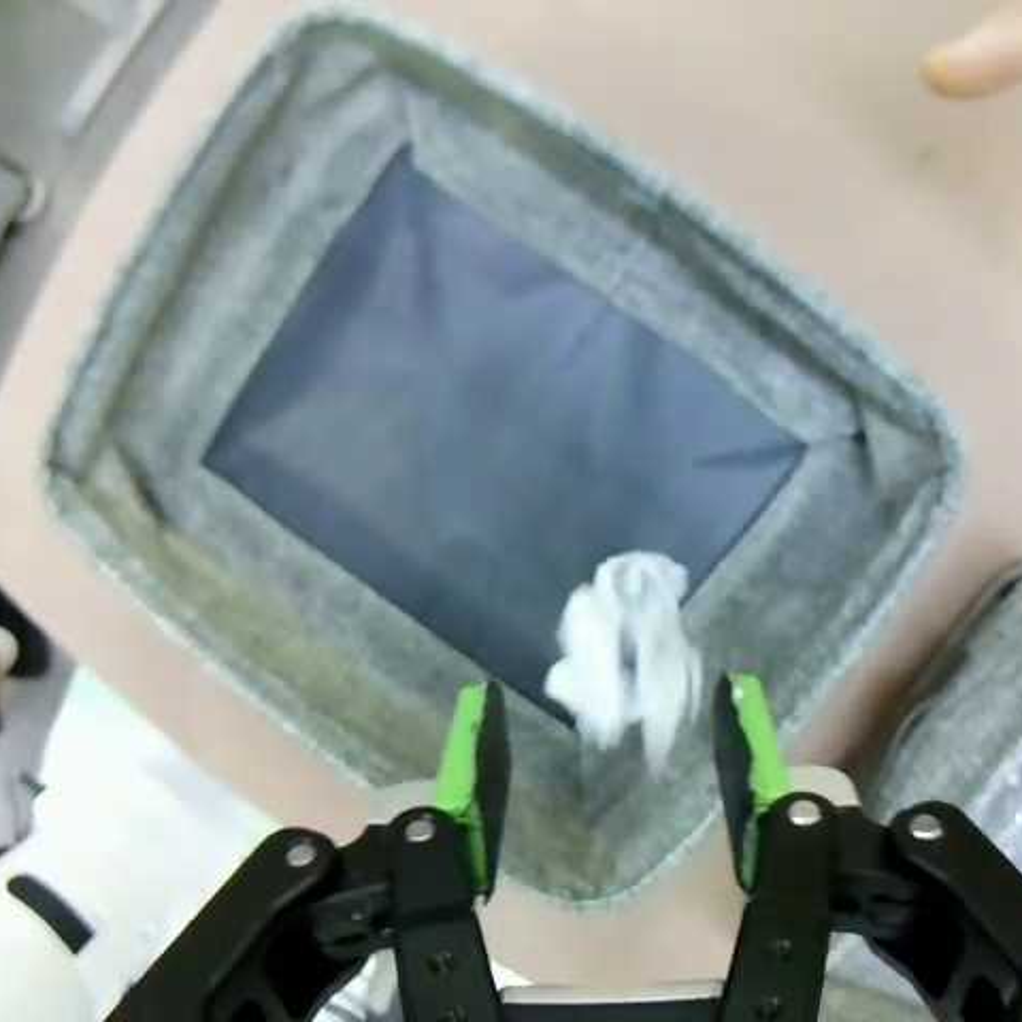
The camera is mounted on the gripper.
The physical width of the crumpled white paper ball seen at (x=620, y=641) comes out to 0.062 m.
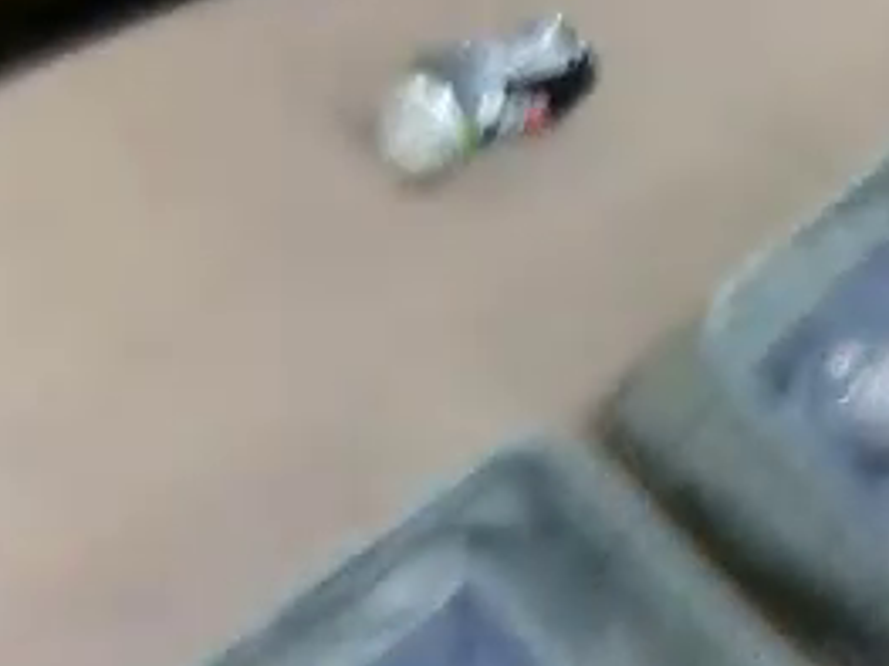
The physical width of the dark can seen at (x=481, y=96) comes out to 0.051 m.
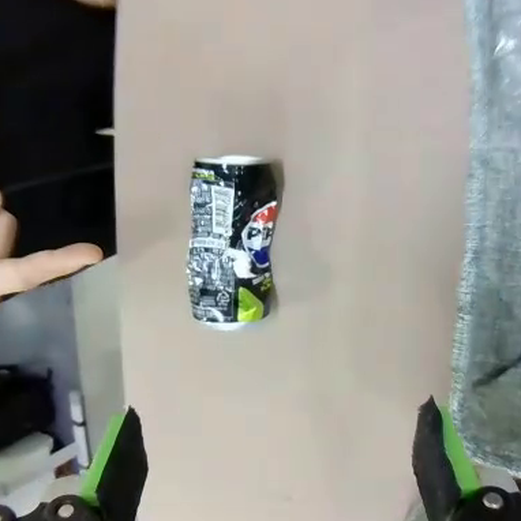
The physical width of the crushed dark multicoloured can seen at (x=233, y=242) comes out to 0.055 m.
